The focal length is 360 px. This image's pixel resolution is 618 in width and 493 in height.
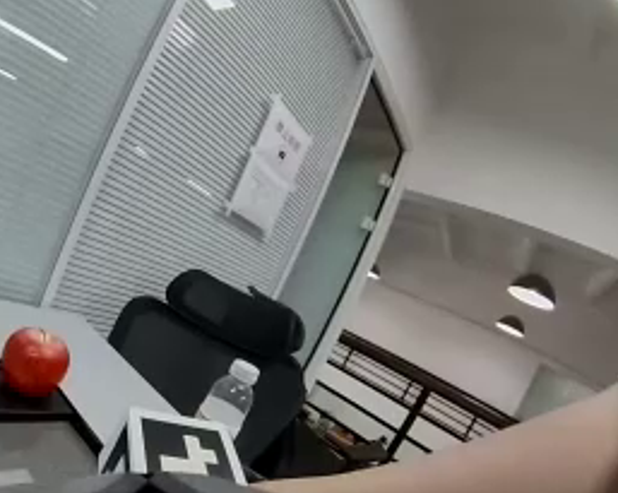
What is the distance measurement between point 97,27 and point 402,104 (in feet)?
6.810

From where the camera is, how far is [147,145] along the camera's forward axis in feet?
3.218

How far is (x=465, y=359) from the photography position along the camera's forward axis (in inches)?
199.05

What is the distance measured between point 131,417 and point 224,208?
48.14 inches

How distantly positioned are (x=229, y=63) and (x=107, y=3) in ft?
1.571

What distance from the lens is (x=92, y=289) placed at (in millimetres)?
927

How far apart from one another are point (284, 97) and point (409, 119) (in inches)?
56.07

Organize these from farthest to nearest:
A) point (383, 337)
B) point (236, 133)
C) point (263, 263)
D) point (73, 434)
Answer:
point (383, 337), point (263, 263), point (236, 133), point (73, 434)

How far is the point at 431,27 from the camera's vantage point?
2.663 metres

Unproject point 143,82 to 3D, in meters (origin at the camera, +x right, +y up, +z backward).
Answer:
(-0.417, 0.467, -0.894)

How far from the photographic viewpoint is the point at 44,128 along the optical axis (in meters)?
0.700

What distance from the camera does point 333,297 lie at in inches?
104.43

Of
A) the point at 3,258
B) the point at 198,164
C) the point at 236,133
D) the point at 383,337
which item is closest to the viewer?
the point at 3,258

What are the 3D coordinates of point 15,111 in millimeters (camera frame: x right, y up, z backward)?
(-632, 344, -628)

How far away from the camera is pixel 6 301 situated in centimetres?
66.0

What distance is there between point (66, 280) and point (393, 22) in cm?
223.2

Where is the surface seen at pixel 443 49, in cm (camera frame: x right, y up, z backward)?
(116.0, 155.0, -297.0)

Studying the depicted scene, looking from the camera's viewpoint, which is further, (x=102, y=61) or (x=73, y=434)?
(x=102, y=61)

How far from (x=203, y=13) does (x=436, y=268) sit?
4532 mm

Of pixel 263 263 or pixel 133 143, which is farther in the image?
pixel 263 263

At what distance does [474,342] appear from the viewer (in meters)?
5.110

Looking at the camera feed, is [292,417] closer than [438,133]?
Yes

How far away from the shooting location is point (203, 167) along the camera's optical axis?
119.6 cm
